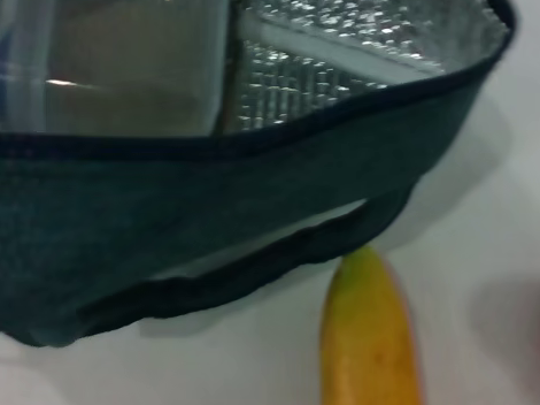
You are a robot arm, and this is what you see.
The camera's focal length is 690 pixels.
Distance of pixel column 329, row 265 from camera < 0.1 m? Answer in JSON.

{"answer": false}

Find the real distance, not the image one, between pixel column 313, row 379 and pixel column 447, row 201. (Unit: m) Answer in JSON.

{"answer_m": 0.096}

Is the gap between the camera and pixel column 58, row 367 smaller than 0.2 m? Answer in JSON.

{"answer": false}

